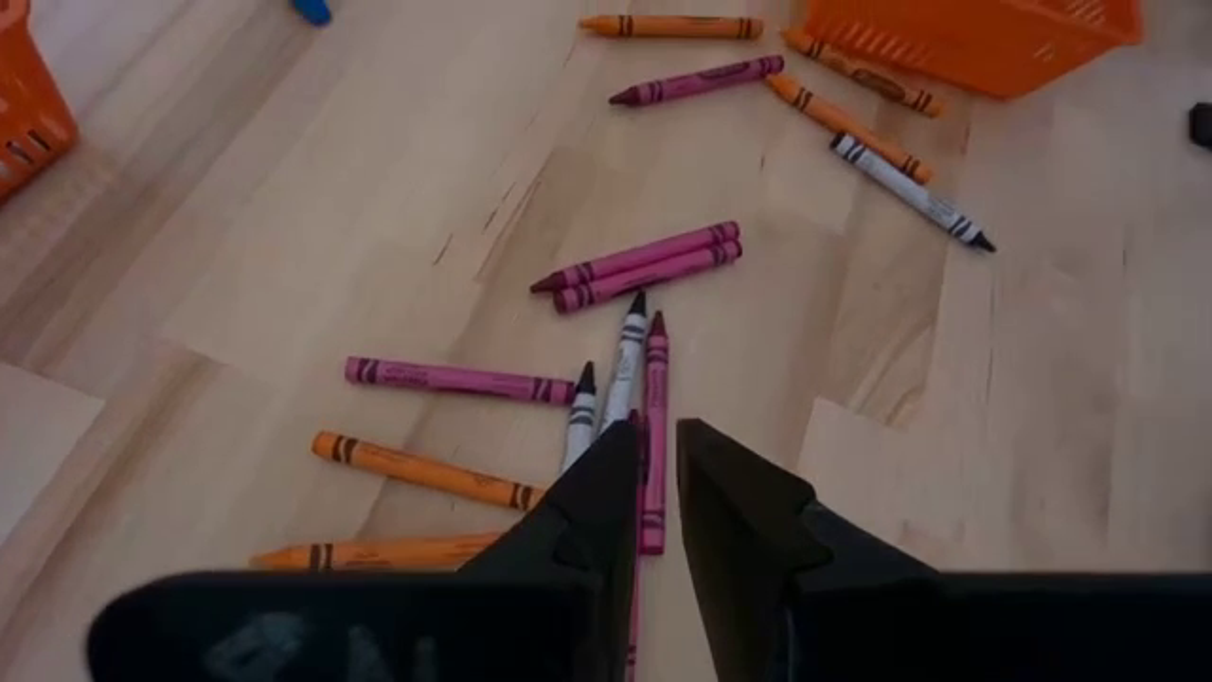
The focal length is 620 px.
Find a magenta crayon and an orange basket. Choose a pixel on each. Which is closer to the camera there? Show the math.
Magenta crayon: at (385, 372), depth ≈ 21.3 cm
Orange basket: at (998, 46), depth ≈ 29.0 cm
Compare the depths: 21.3 < 29.0
Closer to the camera: magenta crayon
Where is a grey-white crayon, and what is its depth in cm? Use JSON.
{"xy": [633, 334], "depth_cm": 23.6}
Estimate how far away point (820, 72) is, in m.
0.307
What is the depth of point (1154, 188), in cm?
32.6
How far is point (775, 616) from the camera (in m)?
0.063
